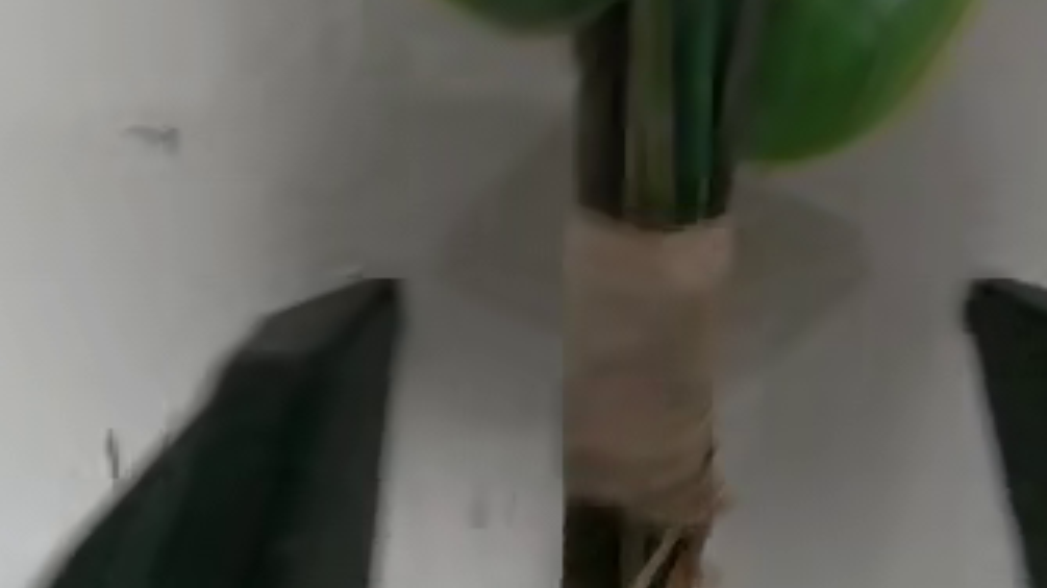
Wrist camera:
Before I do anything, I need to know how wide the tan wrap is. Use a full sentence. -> To fit around the tan wrap, the fingers should spread 0.5 in.
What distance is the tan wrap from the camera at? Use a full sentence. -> The picture puts the tan wrap at a depth of 3.6 in.
